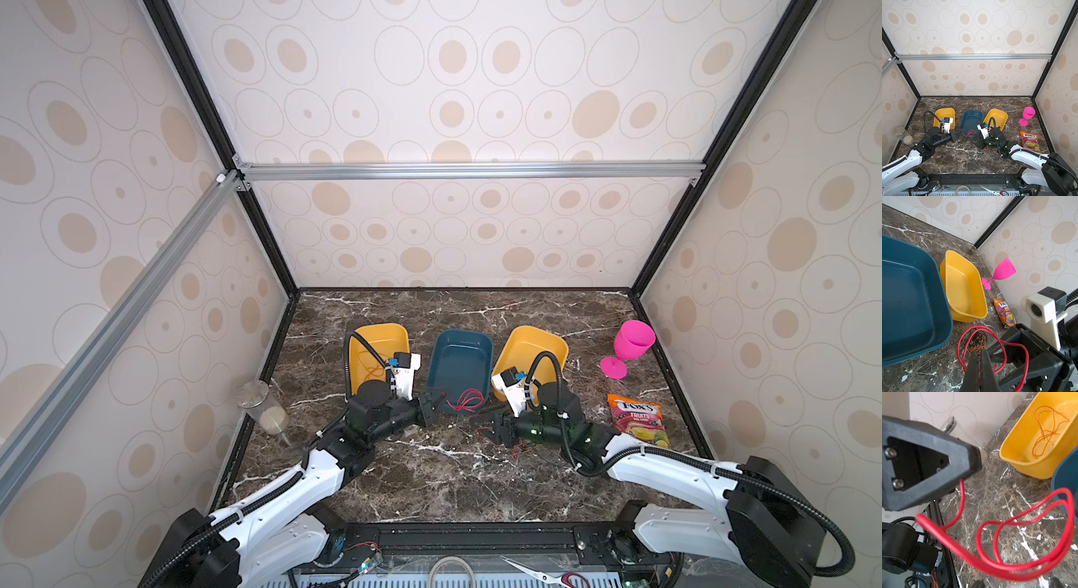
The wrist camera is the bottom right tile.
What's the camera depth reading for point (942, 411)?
The camera is 60.5 cm from point (942, 411).
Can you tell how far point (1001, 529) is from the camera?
I'd estimate 32.7 cm.
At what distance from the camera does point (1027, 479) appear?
Close to 34.6 cm.
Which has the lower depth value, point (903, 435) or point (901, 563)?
Point (903, 435) is the nearer one.
